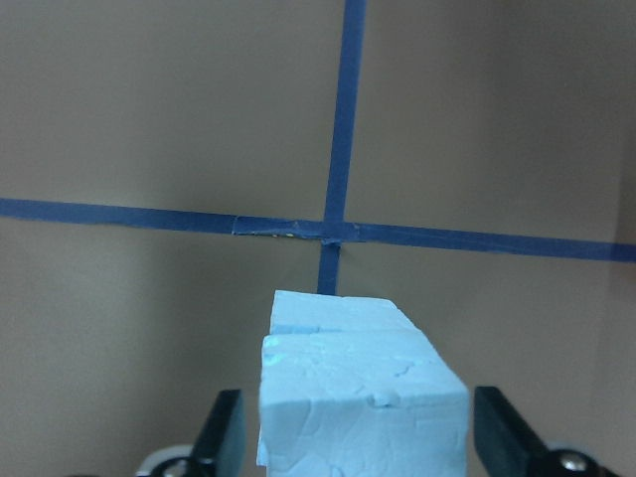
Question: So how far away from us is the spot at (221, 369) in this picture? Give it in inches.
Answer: The range from the camera to the spot at (221, 369) is 9.4 inches.

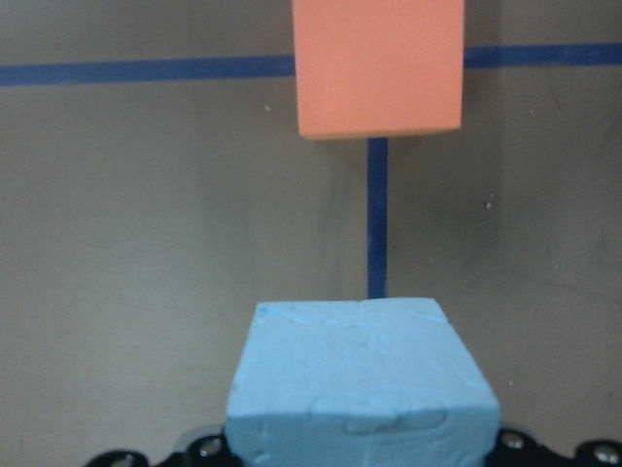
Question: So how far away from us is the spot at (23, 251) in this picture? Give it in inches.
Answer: The range from the camera to the spot at (23, 251) is 9.9 inches.

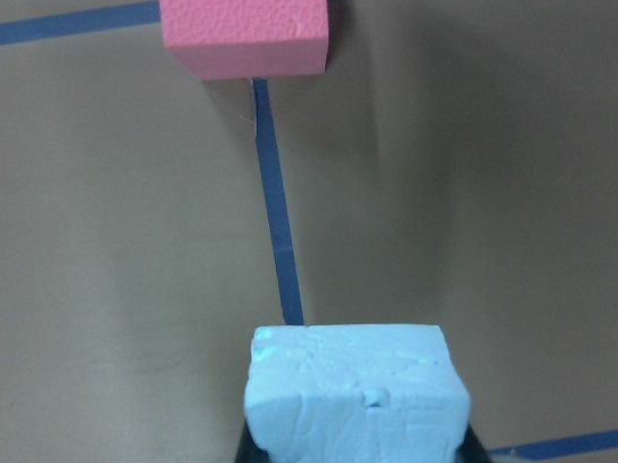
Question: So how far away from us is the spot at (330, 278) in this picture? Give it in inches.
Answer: The range from the camera to the spot at (330, 278) is 10.2 inches.

